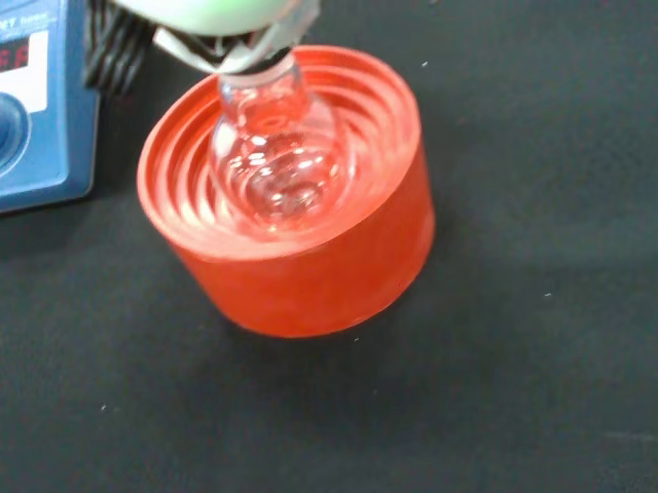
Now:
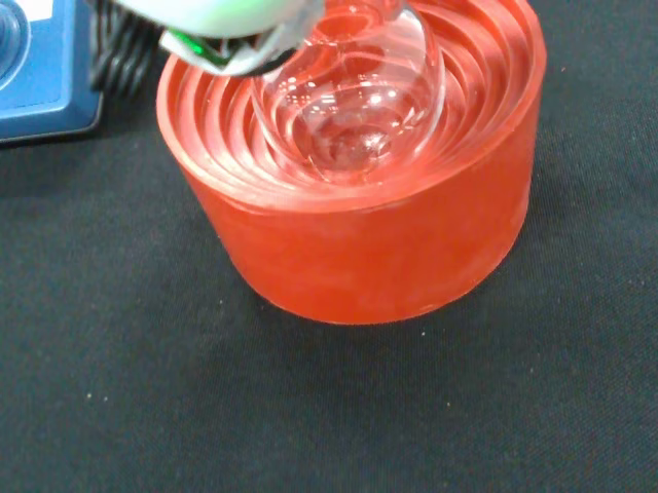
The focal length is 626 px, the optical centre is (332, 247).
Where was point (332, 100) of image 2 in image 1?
[271, 169]
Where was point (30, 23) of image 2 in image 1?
[29, 114]
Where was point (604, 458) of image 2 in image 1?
[484, 419]
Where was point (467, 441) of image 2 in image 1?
[388, 415]
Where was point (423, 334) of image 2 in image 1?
[356, 339]
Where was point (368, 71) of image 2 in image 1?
[296, 147]
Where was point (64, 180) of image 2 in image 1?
[67, 237]
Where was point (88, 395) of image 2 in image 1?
[103, 407]
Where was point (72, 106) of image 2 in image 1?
[69, 178]
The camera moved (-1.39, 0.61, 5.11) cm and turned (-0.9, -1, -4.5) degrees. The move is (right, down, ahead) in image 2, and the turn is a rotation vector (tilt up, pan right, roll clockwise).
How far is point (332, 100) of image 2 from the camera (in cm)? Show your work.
In image 1: (271, 169)
Lens distortion: small
Without the rotation = (271, 169) rotated by (0.9, 1, 4.5) degrees = (289, 155)
Shift in y = 155 - 100 = 55 px
Pixels from centre = 155 - 247 = -92 px
Depth = (focal length × move down - pixels from centre × move ahead) / shift = (626 × 0.61 - (-92) × 5.11) / 55 = (381.86 - (-470.12)) / 55 = 851.98 / 55 = 15.5 cm
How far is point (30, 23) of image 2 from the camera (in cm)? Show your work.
In image 1: (29, 114)
Lens distortion: small
Without the rotation = (29, 114) rotated by (0.9, 1, 4.5) degrees = (53, 82)
Shift in y = 82 - 23 = 59 px
Pixels from centre = 82 - 247 = -165 px
Depth = (focal length × move down - pixels from centre × move ahead) / shift = (626 × 0.61 - (-165) × 5.11) / 59 = (381.86 - (-843.15)) / 59 = 1225.01 / 59 = 20.8 cm
